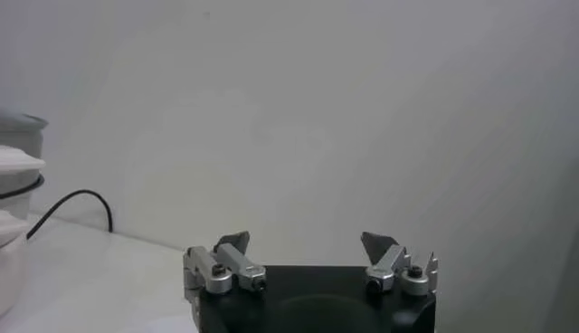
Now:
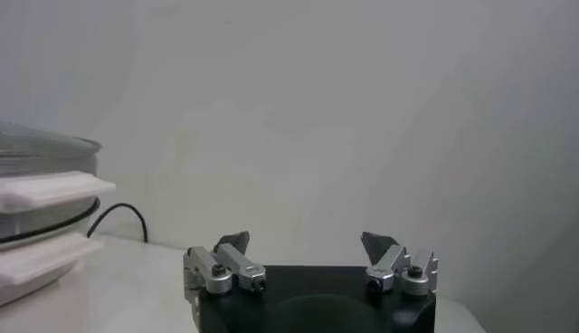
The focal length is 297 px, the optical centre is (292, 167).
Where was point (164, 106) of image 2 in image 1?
[135, 94]
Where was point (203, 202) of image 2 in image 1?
[169, 193]
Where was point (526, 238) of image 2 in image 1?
[491, 247]
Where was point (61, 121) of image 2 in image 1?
[31, 104]
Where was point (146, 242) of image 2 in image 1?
[111, 231]
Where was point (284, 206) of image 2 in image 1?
[250, 202]
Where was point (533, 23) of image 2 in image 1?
[506, 29]
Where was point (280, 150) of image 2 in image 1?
[249, 144]
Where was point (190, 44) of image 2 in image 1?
[165, 33]
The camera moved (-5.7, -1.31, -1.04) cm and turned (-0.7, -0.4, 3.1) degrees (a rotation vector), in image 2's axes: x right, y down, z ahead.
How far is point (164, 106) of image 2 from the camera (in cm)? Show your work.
Match in image 1: (135, 94)
Lens distortion: small
With the camera's turn undone = (135, 94) rotated by (0.7, 0.4, -3.1) degrees = (133, 99)
Disparity in x = 133 - 164 = -31 px
Pixels from centre = 133 - 292 = -159 px
Depth = (focal length · move right - pixels from centre · move ahead) / disparity = (297 · (-5.7) - (-159) · (-1.04)) / (-31) = (-1692.9 - 165.36) / (-31) = -1858.26 / (-31) = 59.9 cm
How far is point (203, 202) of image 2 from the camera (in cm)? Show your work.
Match in image 1: (169, 193)
Lens distortion: small
With the camera's turn undone = (169, 193) rotated by (0.7, 0.4, -3.1) degrees = (173, 196)
Disparity in x = 173 - 203 = -30 px
Pixels from centre = 173 - 292 = -119 px
Depth = (focal length · move right - pixels from centre · move ahead) / disparity = (297 · (-5.7) - (-119) · (-1.04)) / (-30) = (-1692.9 - 123.76) / (-30) = -1816.66 / (-30) = 60.6 cm
